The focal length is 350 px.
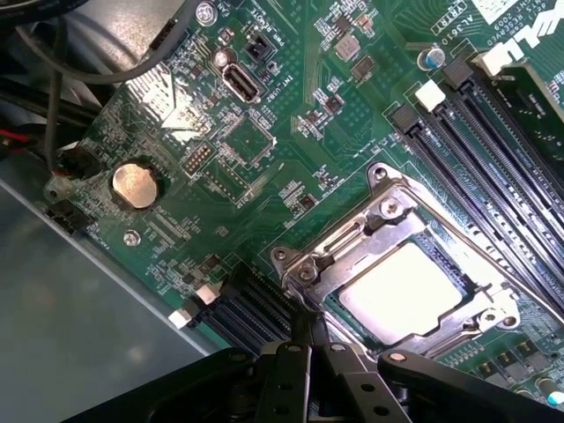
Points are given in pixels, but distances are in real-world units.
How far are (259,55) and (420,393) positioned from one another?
0.117m

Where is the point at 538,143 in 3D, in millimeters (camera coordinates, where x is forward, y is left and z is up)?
(122, -91, 26)

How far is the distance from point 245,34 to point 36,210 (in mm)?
120

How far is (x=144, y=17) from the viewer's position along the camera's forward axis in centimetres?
14.1

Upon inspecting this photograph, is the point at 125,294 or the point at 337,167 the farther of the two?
the point at 125,294

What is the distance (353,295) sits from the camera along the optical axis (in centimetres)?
15.5

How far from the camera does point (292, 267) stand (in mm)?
157

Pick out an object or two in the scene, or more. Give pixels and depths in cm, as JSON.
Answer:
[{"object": "cpu", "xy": [406, 290], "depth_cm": 15.1}]

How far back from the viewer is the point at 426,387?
8.8cm

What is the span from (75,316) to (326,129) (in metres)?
0.155

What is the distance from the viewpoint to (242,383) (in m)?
0.096

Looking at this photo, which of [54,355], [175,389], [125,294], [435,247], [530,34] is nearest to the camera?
[175,389]

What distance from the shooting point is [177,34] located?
0.344ft

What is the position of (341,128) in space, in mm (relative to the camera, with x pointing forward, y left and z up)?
(136, -24, 34)

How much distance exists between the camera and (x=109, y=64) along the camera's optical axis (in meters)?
0.151

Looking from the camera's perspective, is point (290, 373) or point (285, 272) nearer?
point (290, 373)

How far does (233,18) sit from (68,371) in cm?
19.9

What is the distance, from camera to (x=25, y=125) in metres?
0.143
